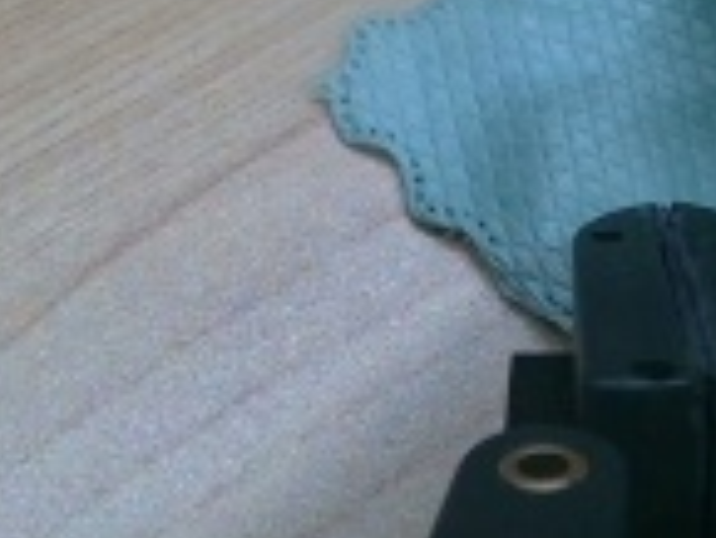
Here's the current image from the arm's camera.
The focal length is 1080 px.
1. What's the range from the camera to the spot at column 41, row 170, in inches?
Around 5.0 inches
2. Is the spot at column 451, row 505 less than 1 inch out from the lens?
No
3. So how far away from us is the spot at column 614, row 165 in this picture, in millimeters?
Around 103 millimeters
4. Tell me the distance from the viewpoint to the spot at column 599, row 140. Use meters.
Around 0.104 meters
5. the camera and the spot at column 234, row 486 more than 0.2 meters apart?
No
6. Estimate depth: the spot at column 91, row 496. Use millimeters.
Around 111 millimeters
